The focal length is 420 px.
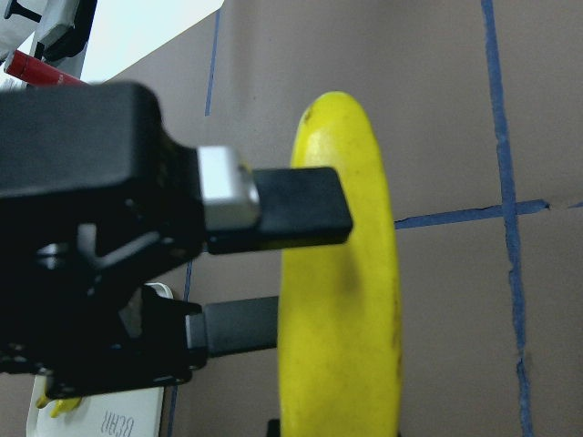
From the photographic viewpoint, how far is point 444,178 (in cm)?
37.1

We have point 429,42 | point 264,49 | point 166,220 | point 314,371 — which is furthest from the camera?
point 264,49

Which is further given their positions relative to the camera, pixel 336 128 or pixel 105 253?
pixel 336 128

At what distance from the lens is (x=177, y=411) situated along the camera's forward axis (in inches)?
20.36

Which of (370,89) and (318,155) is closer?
(318,155)

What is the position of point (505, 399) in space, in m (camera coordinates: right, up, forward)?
(0.153, -0.131, 0.302)

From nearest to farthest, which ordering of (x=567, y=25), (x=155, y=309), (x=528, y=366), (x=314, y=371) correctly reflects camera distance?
1. (x=314, y=371)
2. (x=155, y=309)
3. (x=528, y=366)
4. (x=567, y=25)

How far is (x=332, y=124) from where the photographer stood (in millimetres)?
150

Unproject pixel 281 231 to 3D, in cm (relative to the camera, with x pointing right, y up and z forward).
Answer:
(-0.3, -0.4, 12.2)

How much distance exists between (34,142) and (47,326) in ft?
0.230

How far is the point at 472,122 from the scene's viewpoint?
0.368 meters

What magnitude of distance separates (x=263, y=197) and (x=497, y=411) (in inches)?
11.00

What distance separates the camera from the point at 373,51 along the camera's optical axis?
1.505 ft

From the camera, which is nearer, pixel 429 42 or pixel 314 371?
pixel 314 371

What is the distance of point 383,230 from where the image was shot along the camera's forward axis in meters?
0.132

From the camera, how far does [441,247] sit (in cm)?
35.9

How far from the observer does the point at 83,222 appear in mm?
96

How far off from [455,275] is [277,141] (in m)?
0.272

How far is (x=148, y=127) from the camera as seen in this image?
0.099 metres

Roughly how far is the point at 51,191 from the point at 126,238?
25 mm

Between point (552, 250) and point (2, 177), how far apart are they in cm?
33.4

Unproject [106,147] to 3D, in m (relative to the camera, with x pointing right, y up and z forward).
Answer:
(-0.041, 0.015, 0.092)

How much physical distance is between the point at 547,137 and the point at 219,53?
48.8 centimetres
